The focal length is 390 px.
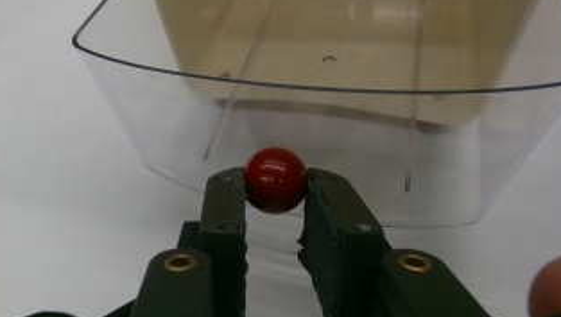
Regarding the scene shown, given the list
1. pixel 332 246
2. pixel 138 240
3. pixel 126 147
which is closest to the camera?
pixel 332 246

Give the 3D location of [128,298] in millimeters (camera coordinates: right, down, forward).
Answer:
(-58, 54, 142)

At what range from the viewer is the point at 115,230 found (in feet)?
0.528

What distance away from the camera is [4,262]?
156 mm

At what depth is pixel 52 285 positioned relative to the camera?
148 millimetres

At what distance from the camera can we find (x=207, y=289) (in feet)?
0.198

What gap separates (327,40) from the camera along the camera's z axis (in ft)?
0.727

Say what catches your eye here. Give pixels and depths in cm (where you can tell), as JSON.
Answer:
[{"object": "cream-coloured housing", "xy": [348, 24], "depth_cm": 22.9}, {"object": "red knob", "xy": [276, 178], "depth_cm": 9.6}, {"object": "clear plastic drawer", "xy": [133, 97]}]

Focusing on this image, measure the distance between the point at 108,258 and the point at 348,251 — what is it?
0.118m

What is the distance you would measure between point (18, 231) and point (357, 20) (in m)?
0.207

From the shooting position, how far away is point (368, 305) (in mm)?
76

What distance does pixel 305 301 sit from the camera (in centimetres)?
13.7

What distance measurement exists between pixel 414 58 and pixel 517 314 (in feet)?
0.415

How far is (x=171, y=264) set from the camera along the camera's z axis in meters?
0.067

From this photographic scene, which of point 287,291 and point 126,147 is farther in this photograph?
point 126,147

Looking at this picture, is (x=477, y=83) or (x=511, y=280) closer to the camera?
(x=511, y=280)

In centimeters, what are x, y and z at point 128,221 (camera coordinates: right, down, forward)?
(-6.6, 2.7, 16.3)

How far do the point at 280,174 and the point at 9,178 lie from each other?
164 millimetres
